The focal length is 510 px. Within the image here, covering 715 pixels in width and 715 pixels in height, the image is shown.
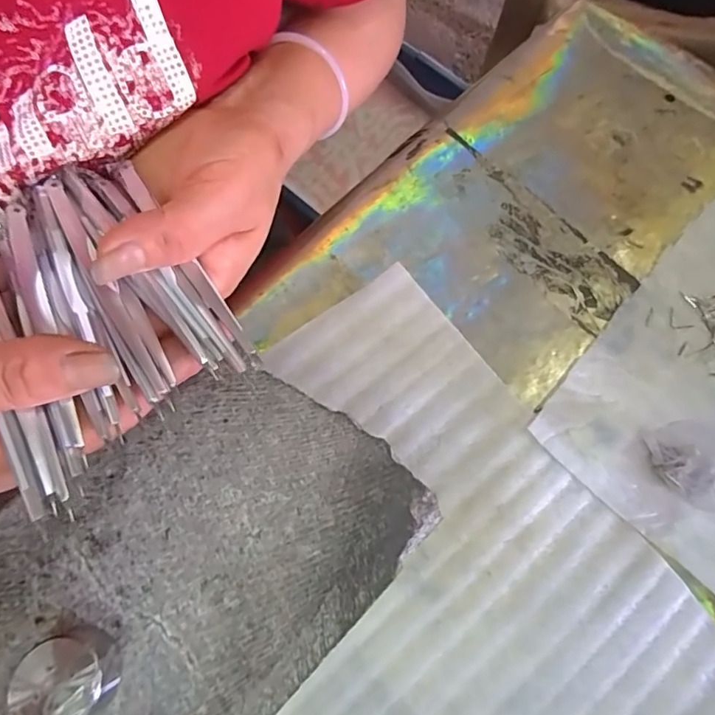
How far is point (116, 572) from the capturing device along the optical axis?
242 millimetres

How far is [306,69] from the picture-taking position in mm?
278

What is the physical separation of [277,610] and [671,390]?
10.60 inches

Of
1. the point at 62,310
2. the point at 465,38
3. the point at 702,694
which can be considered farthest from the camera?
the point at 465,38

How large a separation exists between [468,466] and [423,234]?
0.160 m

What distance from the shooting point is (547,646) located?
0.910 ft

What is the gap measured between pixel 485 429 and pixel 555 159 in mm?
216

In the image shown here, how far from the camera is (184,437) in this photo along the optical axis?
10.16 inches

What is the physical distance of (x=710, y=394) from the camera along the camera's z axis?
0.322 metres

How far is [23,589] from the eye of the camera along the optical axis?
0.791 ft

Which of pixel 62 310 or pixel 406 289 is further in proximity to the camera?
pixel 406 289

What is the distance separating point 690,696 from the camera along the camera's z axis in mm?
273

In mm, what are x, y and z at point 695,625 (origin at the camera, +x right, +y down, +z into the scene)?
(187, 146, 281)

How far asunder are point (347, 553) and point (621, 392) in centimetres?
20.1

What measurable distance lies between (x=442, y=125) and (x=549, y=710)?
0.377 metres

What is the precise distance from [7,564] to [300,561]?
5.16 inches

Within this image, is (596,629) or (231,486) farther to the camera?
(596,629)

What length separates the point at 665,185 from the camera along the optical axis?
1.204 feet

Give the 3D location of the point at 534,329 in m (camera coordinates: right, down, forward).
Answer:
(0.119, -0.019, 0.332)

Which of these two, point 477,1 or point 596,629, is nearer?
point 596,629

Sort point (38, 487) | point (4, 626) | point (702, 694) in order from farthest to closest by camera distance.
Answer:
point (702, 694) > point (4, 626) > point (38, 487)

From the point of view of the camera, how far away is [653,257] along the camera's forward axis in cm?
34.7

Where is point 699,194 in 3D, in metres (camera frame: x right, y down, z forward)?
(0.259, -0.123, 0.363)
